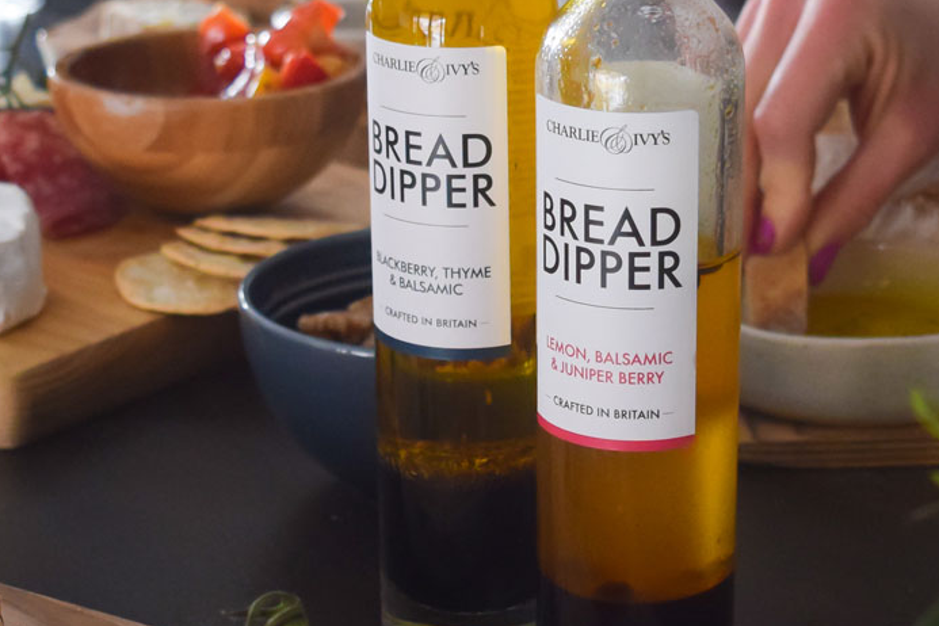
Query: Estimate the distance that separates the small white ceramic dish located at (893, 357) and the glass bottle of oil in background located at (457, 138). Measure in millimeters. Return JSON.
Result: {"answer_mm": 208}
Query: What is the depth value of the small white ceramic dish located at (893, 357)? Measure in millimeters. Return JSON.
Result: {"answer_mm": 888}
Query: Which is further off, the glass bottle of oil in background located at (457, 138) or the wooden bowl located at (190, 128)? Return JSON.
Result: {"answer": "wooden bowl"}
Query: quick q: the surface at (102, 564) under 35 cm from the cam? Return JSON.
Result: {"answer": false}
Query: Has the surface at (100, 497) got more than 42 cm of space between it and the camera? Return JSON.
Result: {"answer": true}
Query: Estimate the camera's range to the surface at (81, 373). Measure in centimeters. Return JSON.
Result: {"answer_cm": 95.0}
